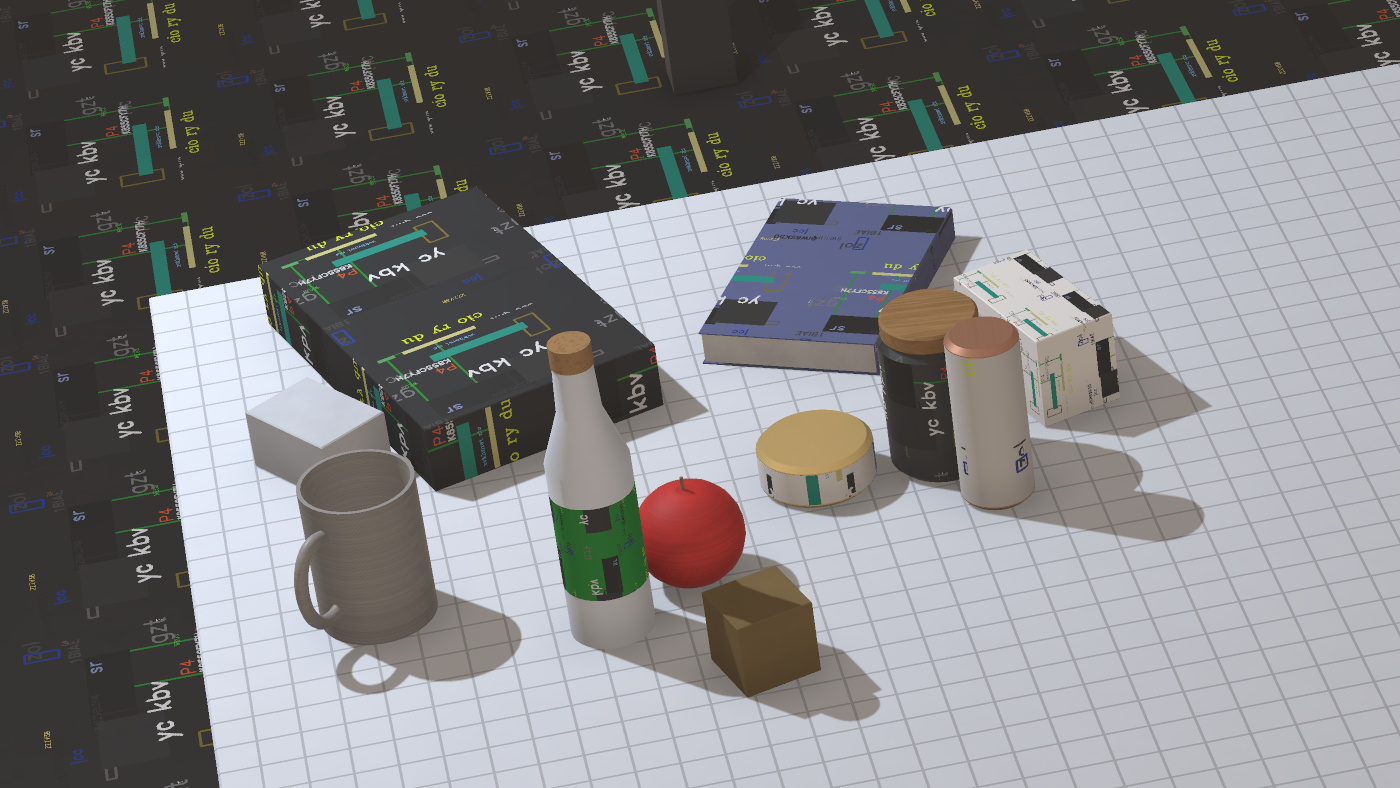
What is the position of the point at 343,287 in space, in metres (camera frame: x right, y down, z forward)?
(-0.272, -0.081, 4.090)

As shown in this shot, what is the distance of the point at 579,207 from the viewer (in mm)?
5898

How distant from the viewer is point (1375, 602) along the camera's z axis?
11.979 ft

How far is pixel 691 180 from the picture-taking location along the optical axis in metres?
5.918

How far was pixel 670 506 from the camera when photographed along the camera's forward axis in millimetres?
3735

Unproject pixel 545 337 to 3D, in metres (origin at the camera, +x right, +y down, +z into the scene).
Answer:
(-0.115, -0.042, 3.987)

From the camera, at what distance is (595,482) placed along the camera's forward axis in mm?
3649

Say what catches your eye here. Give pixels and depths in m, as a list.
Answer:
- block (311, 428): 3.928 m
- box (1049, 334): 3.863 m

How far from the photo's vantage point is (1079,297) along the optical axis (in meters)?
3.903

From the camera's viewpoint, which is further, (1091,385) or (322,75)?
(322,75)

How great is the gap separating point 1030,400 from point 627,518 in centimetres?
37.6

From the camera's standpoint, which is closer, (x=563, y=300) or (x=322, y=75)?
(x=563, y=300)

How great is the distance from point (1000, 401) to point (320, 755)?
21.20 inches

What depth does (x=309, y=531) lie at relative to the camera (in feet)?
12.245

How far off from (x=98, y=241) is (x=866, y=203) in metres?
1.981

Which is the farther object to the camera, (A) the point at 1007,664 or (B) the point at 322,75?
(B) the point at 322,75

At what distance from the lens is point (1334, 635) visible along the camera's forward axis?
362.4 centimetres

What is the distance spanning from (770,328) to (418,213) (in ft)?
1.085
